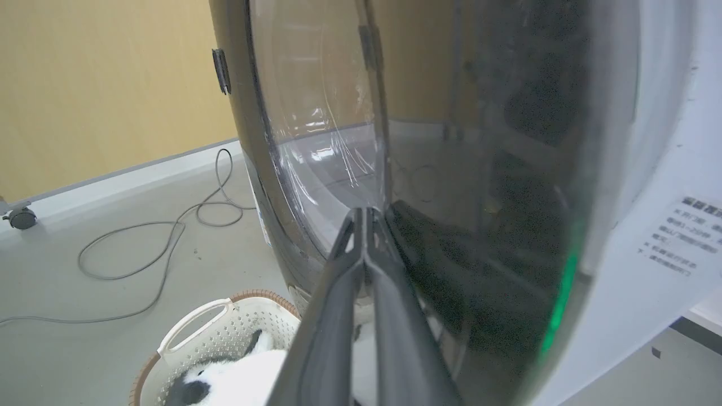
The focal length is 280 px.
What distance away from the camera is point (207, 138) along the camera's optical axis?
1.06 meters

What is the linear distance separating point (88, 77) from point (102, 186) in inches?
13.67

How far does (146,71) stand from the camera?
837mm

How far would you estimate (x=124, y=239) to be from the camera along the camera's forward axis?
774mm

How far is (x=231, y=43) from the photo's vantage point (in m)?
0.32

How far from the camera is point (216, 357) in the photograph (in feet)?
1.55

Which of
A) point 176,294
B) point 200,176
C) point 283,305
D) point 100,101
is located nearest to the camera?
point 283,305

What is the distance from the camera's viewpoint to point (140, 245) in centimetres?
76.4

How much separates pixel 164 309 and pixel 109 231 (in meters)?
0.38

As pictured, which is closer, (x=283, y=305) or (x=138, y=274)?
(x=283, y=305)

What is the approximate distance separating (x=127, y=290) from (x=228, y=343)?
0.36m

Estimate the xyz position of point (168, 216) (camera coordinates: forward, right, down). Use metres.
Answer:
(0.860, -0.597, 0.042)

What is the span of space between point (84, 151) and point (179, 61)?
1.319ft

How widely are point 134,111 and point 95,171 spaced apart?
231 mm

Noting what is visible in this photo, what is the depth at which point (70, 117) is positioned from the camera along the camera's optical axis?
0.76 m

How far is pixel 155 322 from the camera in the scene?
59.0cm

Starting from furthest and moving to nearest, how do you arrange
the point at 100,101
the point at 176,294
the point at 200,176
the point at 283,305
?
the point at 200,176
the point at 100,101
the point at 176,294
the point at 283,305

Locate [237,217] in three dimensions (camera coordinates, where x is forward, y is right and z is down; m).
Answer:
(0.867, -0.381, 0.044)

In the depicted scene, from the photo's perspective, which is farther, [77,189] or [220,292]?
[77,189]

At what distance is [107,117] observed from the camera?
0.82 m

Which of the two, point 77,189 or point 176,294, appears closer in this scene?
point 176,294

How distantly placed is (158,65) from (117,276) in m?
0.64

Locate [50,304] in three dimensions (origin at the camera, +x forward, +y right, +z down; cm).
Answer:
(59.2, -70.2, 22.9)
